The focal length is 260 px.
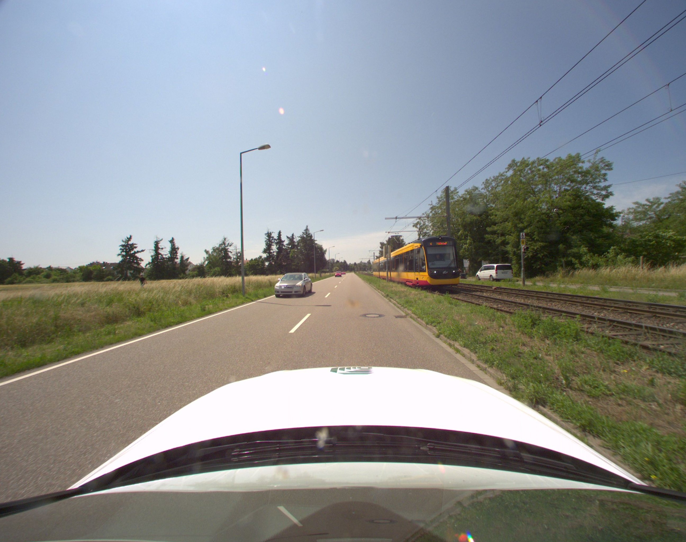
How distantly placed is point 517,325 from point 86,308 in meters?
11.5

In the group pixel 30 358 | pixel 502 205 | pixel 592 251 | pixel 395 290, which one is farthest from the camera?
pixel 502 205

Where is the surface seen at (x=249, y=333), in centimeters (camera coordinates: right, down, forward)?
(-251, 162, 655)

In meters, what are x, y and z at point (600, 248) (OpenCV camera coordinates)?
(22.31, -1.81, 22.69)

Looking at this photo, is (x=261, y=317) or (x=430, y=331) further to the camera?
(x=261, y=317)

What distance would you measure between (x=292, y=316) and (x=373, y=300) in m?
5.35

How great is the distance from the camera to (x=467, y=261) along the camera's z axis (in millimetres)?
43305

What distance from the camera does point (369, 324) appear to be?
24.2 feet

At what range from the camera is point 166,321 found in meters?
7.87

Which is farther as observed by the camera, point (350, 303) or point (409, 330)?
point (350, 303)

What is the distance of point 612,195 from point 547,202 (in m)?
4.52

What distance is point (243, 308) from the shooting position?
1129cm

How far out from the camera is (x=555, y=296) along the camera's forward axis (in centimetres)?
1219

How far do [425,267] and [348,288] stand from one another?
27.6 ft

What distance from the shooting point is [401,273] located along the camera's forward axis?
2192 centimetres

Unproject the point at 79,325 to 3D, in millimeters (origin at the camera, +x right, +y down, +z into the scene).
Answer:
(-7027, 1438, 6727)

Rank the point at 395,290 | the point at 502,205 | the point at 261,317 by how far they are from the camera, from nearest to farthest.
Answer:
1. the point at 261,317
2. the point at 395,290
3. the point at 502,205

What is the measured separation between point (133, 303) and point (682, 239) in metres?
37.4

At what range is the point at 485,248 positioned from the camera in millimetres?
34468

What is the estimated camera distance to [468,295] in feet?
46.2

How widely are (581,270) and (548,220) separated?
5.53 metres

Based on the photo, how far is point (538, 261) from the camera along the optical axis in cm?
2503

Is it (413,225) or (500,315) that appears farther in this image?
(413,225)
